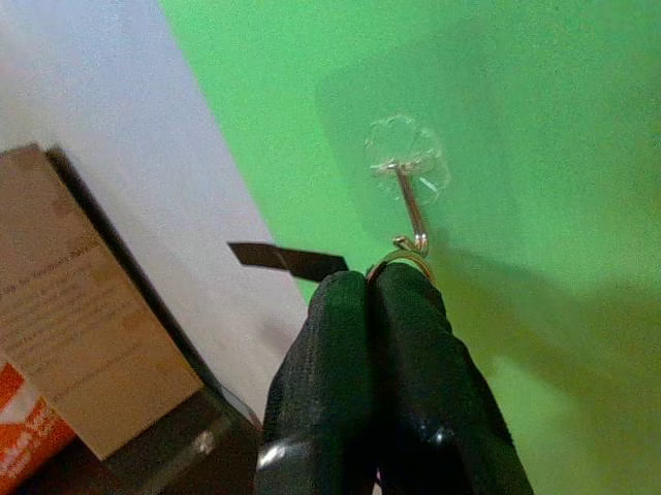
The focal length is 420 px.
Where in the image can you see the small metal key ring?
(401, 261)

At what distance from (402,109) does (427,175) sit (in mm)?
16

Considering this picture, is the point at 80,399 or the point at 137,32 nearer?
the point at 137,32

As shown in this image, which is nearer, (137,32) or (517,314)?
(517,314)

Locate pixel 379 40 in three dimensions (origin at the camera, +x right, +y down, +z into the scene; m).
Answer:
(0.010, -0.042, 0.085)

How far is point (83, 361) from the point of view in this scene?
500mm

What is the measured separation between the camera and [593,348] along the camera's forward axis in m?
0.089

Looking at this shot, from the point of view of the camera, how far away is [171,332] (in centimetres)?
62.3

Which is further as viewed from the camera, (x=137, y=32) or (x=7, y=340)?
(x=7, y=340)

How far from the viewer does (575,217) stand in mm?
75

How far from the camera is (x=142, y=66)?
188 millimetres

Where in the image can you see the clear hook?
[412,195]

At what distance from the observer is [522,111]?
0.237 feet

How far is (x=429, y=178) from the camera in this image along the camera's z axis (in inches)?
3.80

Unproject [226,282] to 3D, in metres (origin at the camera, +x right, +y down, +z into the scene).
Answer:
(-0.071, 0.026, 0.283)

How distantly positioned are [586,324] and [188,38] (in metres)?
0.146

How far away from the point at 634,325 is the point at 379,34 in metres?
0.076

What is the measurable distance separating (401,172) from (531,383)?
65 mm

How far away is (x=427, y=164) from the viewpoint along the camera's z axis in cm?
9.5
